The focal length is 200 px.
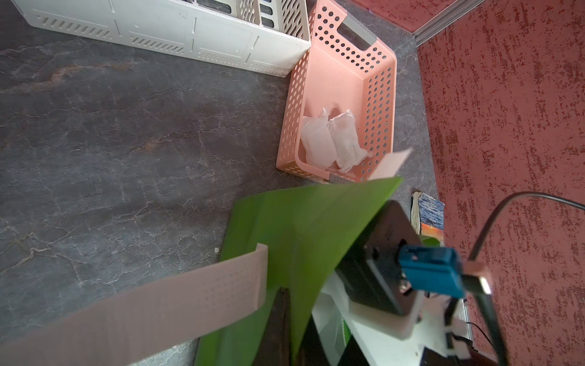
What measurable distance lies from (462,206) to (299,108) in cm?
62.7

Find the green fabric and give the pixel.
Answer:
(300, 227)

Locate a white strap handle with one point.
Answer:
(159, 313)

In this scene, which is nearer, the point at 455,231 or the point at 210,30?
the point at 210,30

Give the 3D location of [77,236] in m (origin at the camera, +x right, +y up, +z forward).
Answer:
(-0.238, -0.057, 0.229)

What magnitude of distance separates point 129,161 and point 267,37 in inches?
9.41

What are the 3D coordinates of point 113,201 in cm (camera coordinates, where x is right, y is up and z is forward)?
(-21.3, -2.2, 24.8)

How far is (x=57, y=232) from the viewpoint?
8.72 inches

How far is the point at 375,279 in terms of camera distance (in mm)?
89

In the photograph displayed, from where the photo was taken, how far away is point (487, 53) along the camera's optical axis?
0.560m

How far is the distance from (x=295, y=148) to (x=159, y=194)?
191 mm

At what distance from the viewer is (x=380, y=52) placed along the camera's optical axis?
433mm

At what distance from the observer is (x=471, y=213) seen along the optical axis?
609 mm

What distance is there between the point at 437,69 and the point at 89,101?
87.1 cm

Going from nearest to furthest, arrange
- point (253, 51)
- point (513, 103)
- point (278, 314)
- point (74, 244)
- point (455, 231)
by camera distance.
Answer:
1. point (278, 314)
2. point (74, 244)
3. point (253, 51)
4. point (513, 103)
5. point (455, 231)

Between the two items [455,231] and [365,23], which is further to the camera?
[455,231]

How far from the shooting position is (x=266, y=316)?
109 mm

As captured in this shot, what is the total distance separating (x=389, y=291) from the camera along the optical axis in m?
0.091

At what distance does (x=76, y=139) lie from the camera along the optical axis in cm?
23.7
